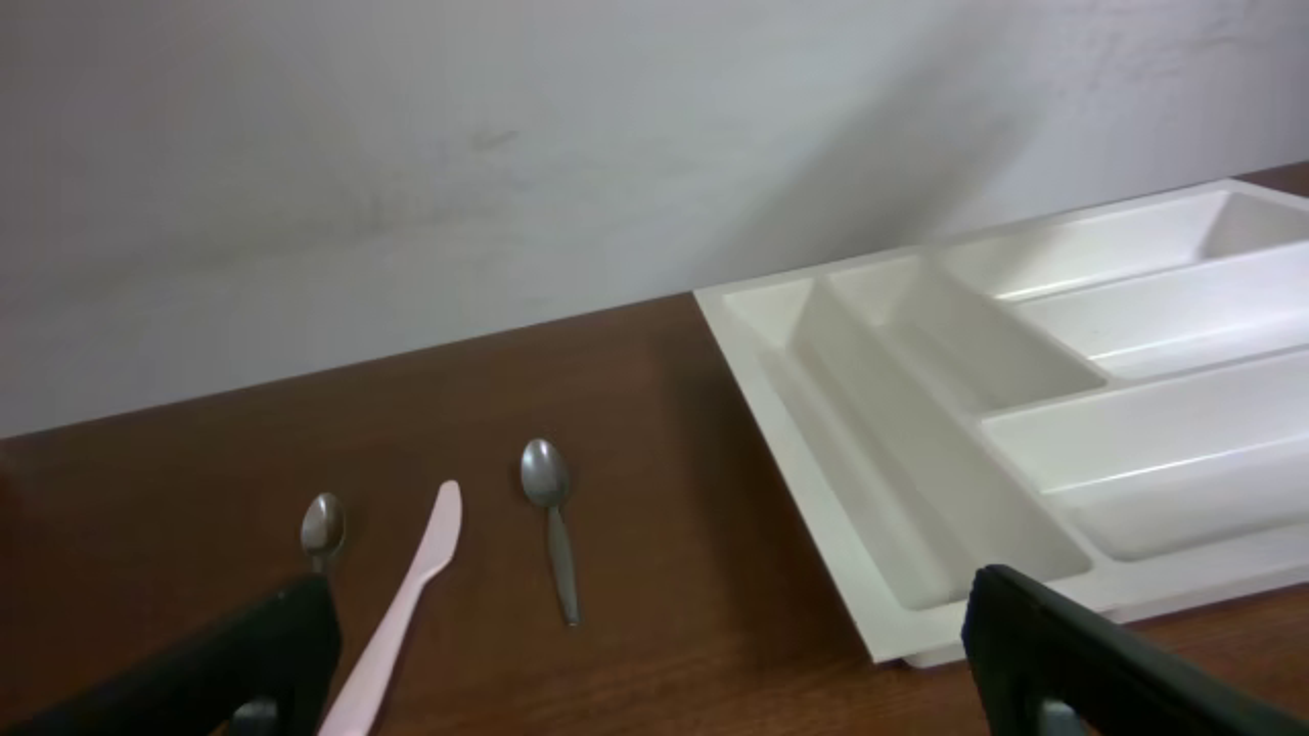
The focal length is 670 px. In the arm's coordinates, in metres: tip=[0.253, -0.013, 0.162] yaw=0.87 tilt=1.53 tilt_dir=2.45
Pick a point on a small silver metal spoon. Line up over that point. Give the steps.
Small silver metal spoon: at (324, 518)
Spot straight below the gripper: below the image
Gap right in the image ≈ -0.230 m
Gap up in the image ≈ 0.238 m
Image right, in the arm's axes = (cos(yaw), sin(yaw)) = (cos(0.87), sin(0.87)) = (0.645, 0.764)
Image up, in the arm's axes = (-sin(yaw), cos(yaw)) = (-0.764, 0.645)
Move = gap right × image right + gap up × image up = -0.230 × (0.645, 0.764) + 0.238 × (-0.764, 0.645) = (-0.330, -0.022) m
Goal = tip + move = (0.253, -0.013) + (-0.330, -0.022) = (-0.077, -0.035) m
Distance to move = √((-0.330)² + (-0.022)²) = 0.331 m
Lined up before moving (within 0.02 m)? 0.331 ≥ 0.02, so no
